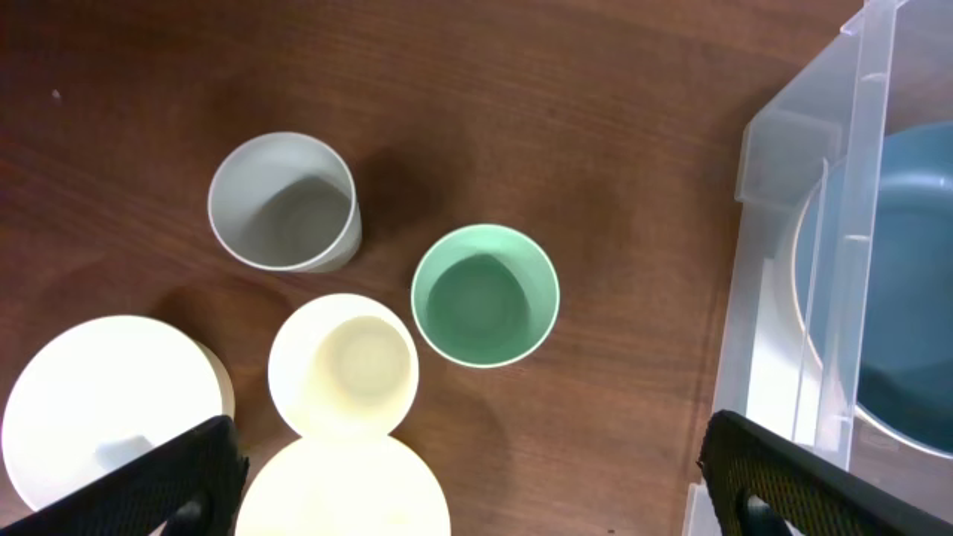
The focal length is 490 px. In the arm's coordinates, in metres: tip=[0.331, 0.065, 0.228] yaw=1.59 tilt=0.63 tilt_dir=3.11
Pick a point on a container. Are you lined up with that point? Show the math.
Container: pixel (871, 91)
Going straight down, the gripper lands at: (461, 379)
Offset right in the picture ≈ 0.188 m
Offset up in the picture ≈ 0.139 m
Picture right, in the arm's axes = (cos(yaw), sin(yaw)) = (cos(1.59), sin(1.59)) = (-0.019, 1.000)
Picture up, in the arm's axes = (-sin(yaw), cos(yaw)) = (-1.000, -0.019)
Move = offset right · picture right + offset up · picture up = 0.188 · (-0.019, 1.000) + 0.139 · (-1.000, -0.019) = (-0.143, 0.185) m
Goal = tip + move = (0.331, 0.065) + (-0.143, 0.185) = (0.188, 0.250) m
Length of the move = √((-0.143)² + 0.185²) = 0.234 m
Lined up (within 0.02 m)? 0.234 ≥ 0.02, so no
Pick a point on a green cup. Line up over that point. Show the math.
Green cup: pixel (484, 292)
Going straight down, the gripper lands at: (461, 379)
Offset right in the picture ≈ 0.016 m
Offset up in the picture ≈ 0.060 m
Picture right, in the arm's axes = (cos(yaw), sin(yaw)) = (cos(1.59), sin(1.59)) = (-0.019, 1.000)
Picture up, in the arm's axes = (-sin(yaw), cos(yaw)) = (-1.000, -0.019)
Move = offset right · picture right + offset up · picture up = 0.016 · (-0.019, 1.000) + 0.060 · (-1.000, -0.019) = (-0.060, 0.015) m
Goal = tip + move = (0.331, 0.065) + (-0.060, 0.015) = (0.271, 0.080) m
Length of the move = √((-0.060)² + 0.015²) = 0.062 m
Lined up to begin with (within 0.02 m)? 0.062 ≥ 0.02, so no
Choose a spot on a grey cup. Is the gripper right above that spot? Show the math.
Grey cup: pixel (283, 195)
Going straight down, the gripper lands at: (461, 379)
Offset right in the picture ≈ -0.121 m
Offset up in the picture ≈ 0.120 m
Picture right, in the arm's axes = (cos(yaw), sin(yaw)) = (cos(1.59), sin(1.59)) = (-0.019, 1.000)
Picture up, in the arm's axes = (-sin(yaw), cos(yaw)) = (-1.000, -0.019)
Move = offset right · picture right + offset up · picture up = -0.121 · (-0.019, 1.000) + 0.120 · (-1.000, -0.019) = (-0.118, -0.123) m
Goal = tip + move = (0.331, 0.065) + (-0.118, -0.123) = (0.213, -0.058) m
Length of the move = √((-0.118)² + (-0.123)²) = 0.170 m
Lined up (within 0.02 m)? 0.170 ≥ 0.02, so no
